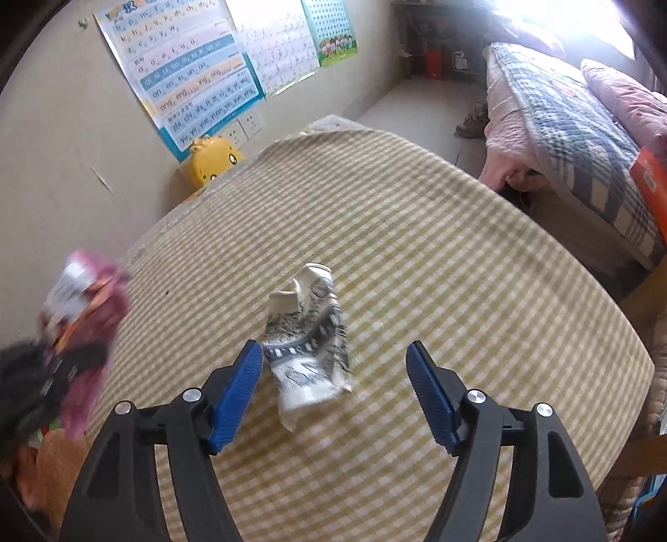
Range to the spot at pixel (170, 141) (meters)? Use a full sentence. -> The spot at pixel (170, 141) lies at roughly 0.504 m from the camera.
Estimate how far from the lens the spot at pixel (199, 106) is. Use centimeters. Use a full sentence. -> The camera sees the spot at pixel (199, 106) at a depth of 52.5 cm.
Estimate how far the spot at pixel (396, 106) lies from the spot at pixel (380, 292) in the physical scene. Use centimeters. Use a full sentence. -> Measured in 3D, the distance from the spot at pixel (380, 292) to the spot at pixel (396, 106) is 157.1 cm.
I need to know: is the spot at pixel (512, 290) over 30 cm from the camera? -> No.
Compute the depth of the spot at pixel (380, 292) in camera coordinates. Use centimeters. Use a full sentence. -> The spot at pixel (380, 292) appears at a camera distance of 17.6 cm.
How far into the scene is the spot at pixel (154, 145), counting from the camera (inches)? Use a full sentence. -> From the lens, the spot at pixel (154, 145) is about 18.4 in away.
